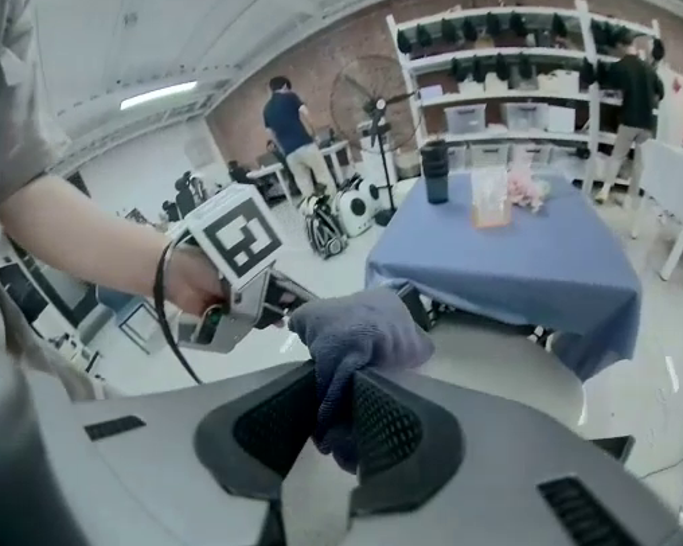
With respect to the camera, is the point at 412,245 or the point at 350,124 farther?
the point at 350,124

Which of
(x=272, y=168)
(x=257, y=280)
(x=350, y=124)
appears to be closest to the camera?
(x=257, y=280)

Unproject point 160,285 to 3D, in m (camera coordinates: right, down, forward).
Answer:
(-0.161, 0.013, 0.146)

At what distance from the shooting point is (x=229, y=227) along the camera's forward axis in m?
0.149

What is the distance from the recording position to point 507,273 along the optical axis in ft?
1.055

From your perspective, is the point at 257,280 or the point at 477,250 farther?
the point at 477,250

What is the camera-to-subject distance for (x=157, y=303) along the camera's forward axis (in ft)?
0.481

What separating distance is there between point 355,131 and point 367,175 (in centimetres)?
73.4

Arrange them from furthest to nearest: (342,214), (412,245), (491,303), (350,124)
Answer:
(350,124) → (342,214) → (412,245) → (491,303)

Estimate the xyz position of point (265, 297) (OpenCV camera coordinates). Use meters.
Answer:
(-0.077, 0.026, 0.199)

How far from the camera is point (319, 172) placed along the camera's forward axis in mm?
2133

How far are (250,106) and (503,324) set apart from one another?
4811mm

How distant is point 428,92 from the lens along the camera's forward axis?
1686 millimetres

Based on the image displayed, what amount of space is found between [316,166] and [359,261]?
125.1 centimetres

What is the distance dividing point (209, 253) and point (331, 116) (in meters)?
3.482

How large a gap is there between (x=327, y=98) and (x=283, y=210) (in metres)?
1.972

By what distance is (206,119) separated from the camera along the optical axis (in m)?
3.728

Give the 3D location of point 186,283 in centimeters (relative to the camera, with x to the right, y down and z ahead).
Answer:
(-14.4, 1.1, 16.2)

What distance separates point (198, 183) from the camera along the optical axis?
254.4 cm

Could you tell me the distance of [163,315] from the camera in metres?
0.152

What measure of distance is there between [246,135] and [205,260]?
489.8 cm

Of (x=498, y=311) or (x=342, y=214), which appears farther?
(x=342, y=214)

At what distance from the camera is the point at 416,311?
0.490 metres
